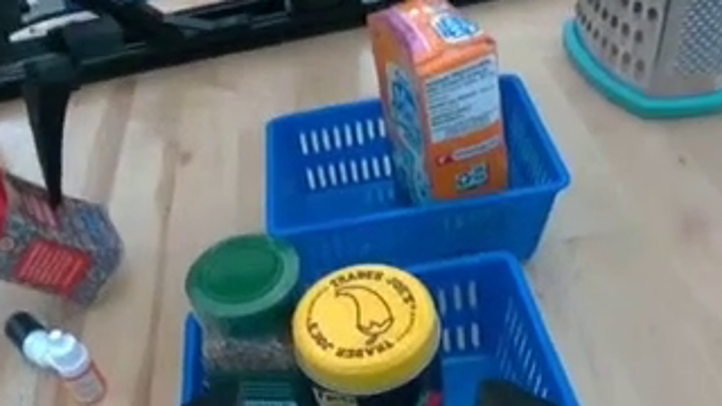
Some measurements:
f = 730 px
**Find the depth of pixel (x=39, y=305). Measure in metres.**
about 0.43m

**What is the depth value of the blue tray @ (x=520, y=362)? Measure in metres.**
about 0.32m

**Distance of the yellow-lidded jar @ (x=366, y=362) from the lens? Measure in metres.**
about 0.23m

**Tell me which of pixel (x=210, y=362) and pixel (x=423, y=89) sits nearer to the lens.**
pixel (x=210, y=362)

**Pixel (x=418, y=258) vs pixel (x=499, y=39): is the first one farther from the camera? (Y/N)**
N

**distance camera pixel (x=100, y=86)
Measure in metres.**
about 0.66m

